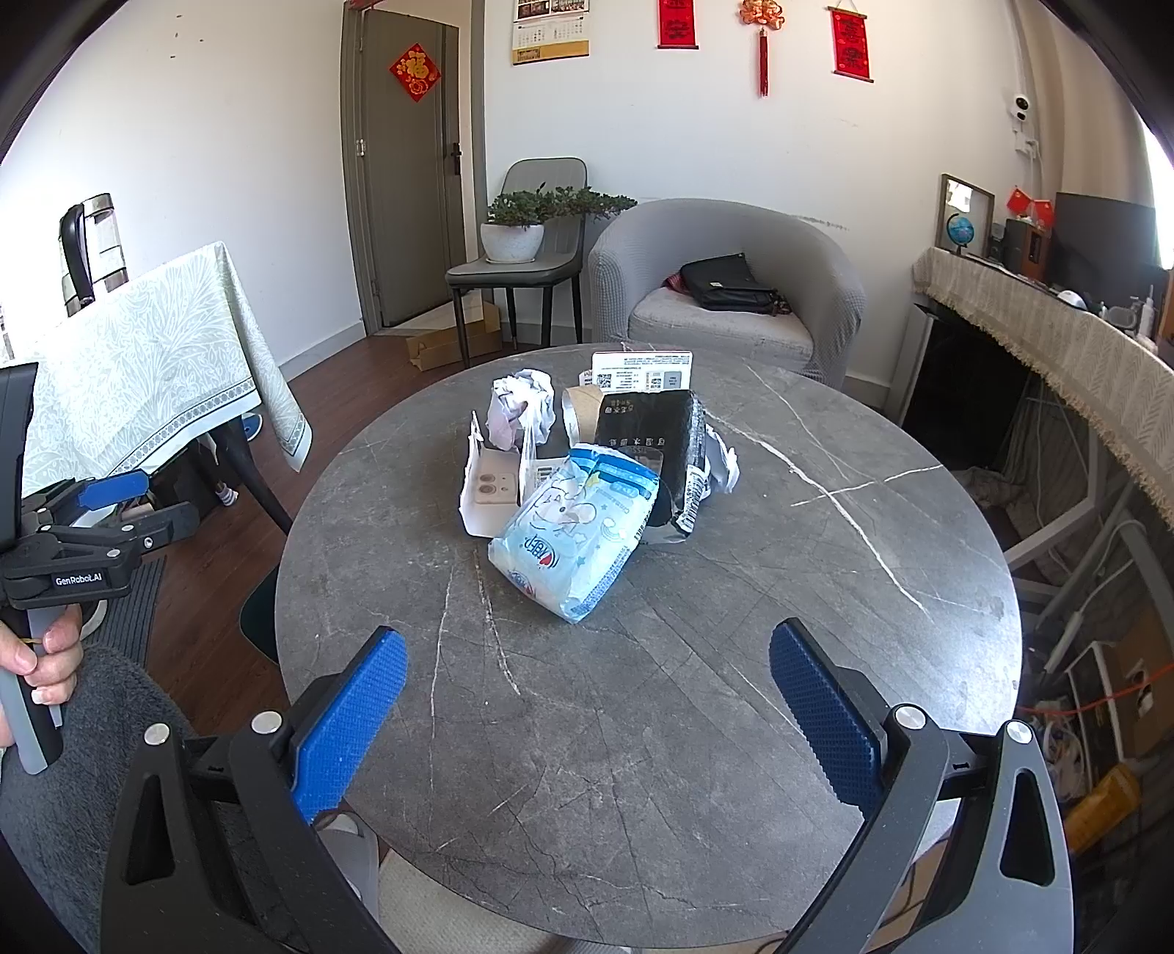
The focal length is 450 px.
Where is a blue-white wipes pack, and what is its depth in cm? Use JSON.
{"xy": [564, 548], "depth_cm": 18.9}
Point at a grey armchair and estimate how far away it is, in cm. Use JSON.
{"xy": [650, 240], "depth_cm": 119.0}
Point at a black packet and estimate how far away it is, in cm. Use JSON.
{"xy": [637, 425], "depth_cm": 22.2}
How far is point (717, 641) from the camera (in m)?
0.184
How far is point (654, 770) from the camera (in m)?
0.140
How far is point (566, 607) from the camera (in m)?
0.179
